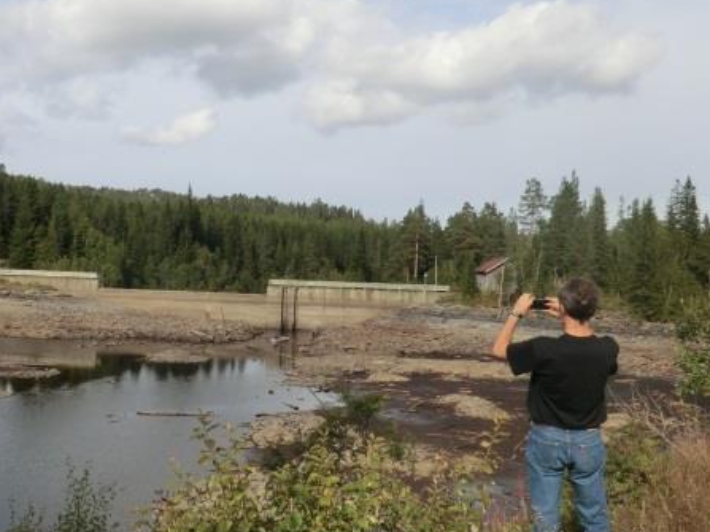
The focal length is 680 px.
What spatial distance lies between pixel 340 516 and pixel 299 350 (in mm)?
48521

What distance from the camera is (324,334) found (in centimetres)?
5932

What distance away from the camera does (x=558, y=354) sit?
181 inches

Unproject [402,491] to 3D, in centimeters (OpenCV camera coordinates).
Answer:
(37, 177, 530)

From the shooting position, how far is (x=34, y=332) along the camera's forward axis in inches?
2074

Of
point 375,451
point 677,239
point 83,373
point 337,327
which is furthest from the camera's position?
point 677,239

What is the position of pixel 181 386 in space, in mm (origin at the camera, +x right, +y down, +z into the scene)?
(-9314, 6512, 35901)

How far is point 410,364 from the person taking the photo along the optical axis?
42492mm

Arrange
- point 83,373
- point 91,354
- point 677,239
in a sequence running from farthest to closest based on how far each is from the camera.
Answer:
1. point 677,239
2. point 91,354
3. point 83,373

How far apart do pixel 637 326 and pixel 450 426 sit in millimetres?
38436

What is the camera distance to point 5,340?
4915 cm

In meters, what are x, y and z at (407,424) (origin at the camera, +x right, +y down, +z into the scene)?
(1.98, 6.09, 26.03)

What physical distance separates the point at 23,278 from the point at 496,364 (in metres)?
49.1

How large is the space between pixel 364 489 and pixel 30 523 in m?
11.9

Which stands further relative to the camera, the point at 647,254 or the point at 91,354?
the point at 647,254

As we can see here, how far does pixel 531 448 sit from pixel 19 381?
113 ft

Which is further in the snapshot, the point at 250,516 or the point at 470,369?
the point at 470,369

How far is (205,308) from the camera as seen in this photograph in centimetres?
6292

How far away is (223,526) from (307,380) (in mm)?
34599

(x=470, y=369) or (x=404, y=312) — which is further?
(x=404, y=312)

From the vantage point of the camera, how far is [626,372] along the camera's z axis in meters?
40.8

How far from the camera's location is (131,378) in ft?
122

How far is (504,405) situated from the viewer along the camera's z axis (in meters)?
30.0
